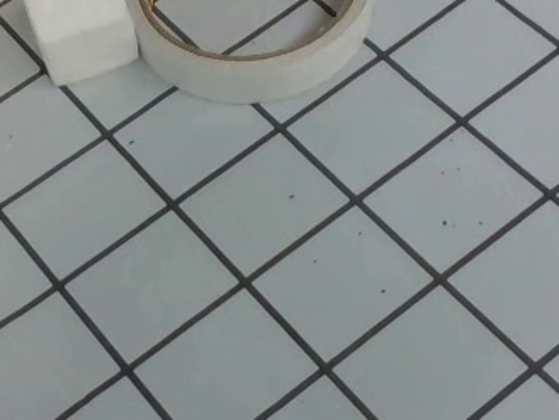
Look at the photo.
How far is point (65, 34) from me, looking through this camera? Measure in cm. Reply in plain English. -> The camera sees point (65, 34) at a depth of 36.4 centimetres.
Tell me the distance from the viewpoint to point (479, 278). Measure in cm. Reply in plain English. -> Measured from the camera, point (479, 278) is 33.8 centimetres away.
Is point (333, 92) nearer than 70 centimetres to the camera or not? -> yes
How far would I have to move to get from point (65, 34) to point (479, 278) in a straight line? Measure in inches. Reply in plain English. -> The Euclidean distance from point (65, 34) to point (479, 278) measures 6.5 inches.
